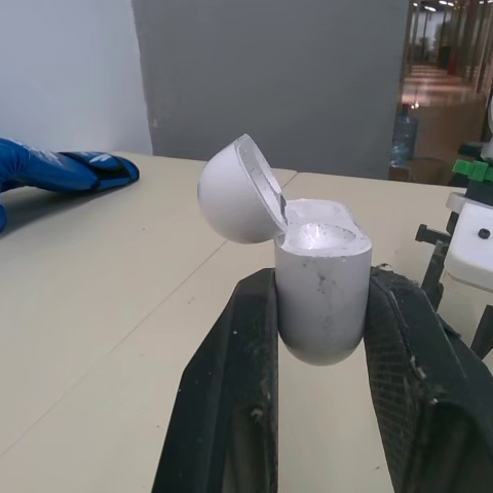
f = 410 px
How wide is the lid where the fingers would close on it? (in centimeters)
1.8 cm, roughly.
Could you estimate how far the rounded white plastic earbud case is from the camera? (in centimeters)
I'd estimate 8.2 cm.
